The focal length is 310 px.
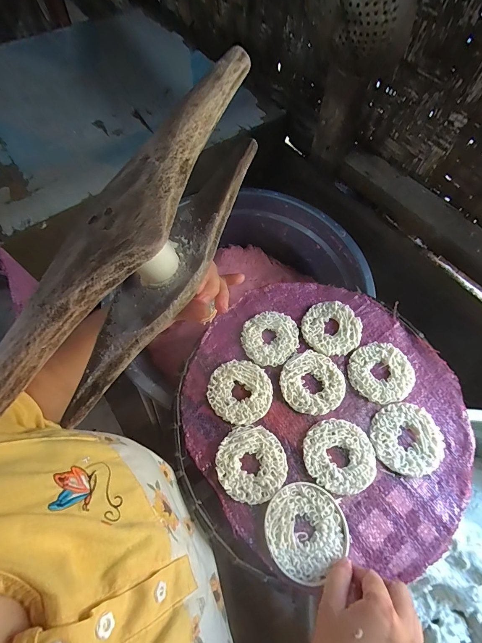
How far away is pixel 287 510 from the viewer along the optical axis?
0.33 meters

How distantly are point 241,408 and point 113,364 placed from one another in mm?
199

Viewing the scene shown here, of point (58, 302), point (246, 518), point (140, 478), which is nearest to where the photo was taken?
point (58, 302)

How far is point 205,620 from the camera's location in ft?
0.79

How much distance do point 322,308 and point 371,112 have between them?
1.579 feet

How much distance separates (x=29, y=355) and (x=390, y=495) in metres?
0.38

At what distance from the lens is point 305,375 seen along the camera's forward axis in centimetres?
40.3

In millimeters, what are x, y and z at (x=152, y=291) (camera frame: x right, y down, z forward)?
(-68, -23, 233)

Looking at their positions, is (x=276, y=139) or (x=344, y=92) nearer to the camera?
(x=344, y=92)

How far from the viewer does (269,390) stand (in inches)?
15.48

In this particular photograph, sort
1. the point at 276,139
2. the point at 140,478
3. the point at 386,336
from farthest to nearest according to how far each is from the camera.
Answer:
1. the point at 276,139
2. the point at 386,336
3. the point at 140,478

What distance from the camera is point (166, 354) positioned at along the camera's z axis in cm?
53.3

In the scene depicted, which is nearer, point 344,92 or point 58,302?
point 58,302

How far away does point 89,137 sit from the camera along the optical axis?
54.1cm

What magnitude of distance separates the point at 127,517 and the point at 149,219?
22.8cm

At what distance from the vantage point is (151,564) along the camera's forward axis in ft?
0.76

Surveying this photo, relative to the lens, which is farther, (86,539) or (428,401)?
(428,401)

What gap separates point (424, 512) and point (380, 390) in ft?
0.44

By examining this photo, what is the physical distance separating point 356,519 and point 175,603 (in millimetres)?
204

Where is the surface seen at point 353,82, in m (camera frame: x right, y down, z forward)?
(0.174, -0.369, 0.471)

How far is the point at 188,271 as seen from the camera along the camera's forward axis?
0.23m

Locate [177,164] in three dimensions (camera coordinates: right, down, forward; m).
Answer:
(-0.040, -0.099, 0.191)

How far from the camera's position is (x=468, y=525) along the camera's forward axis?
17.10 inches
